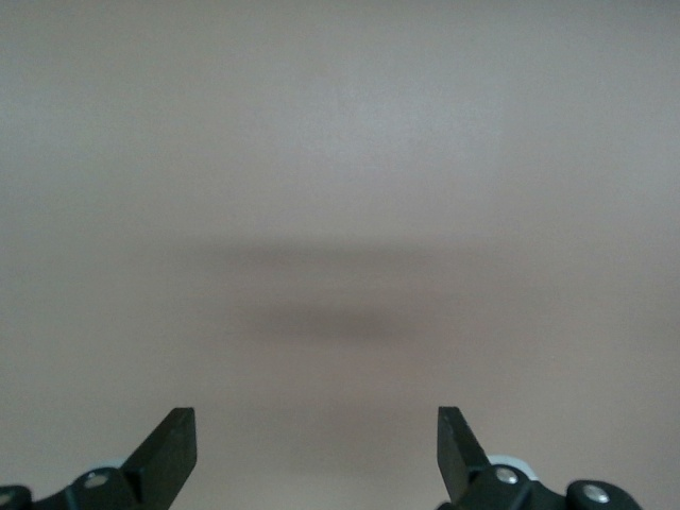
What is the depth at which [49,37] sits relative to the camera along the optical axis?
477 mm

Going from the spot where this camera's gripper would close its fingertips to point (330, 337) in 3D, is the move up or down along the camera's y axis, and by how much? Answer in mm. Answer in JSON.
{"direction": "down", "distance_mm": 39}

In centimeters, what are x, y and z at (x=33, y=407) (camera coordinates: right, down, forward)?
(-42.9, 20.5, 56.6)

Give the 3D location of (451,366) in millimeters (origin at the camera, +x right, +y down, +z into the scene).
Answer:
(142, 140, 540)

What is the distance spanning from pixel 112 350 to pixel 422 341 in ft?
1.354

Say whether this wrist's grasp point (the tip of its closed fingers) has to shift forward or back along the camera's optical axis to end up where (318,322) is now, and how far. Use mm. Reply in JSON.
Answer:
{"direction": "forward", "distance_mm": 369}

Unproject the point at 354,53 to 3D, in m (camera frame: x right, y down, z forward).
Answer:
(0.013, -0.238, 0.472)

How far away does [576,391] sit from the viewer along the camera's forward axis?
1.781ft

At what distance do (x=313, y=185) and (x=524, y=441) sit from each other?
1.459 feet

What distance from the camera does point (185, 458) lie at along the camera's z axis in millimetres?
142

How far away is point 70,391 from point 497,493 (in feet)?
2.072

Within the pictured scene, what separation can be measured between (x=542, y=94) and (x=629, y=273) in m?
0.249

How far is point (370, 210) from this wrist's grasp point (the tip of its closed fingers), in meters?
0.365

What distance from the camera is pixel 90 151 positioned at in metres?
0.500

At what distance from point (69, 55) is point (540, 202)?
0.587 metres

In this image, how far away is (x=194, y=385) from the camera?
0.554m

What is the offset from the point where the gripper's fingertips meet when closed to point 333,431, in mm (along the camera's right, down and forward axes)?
(-4, 173, 397)

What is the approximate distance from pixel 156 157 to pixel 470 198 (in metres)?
0.385

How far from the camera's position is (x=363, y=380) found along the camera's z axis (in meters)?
0.547

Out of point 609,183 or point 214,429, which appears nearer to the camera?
point 609,183

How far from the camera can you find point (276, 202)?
1.661ft

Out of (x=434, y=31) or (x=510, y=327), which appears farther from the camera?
(x=510, y=327)

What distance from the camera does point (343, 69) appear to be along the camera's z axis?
1.562 feet

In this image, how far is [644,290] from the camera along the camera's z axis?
1.692 feet
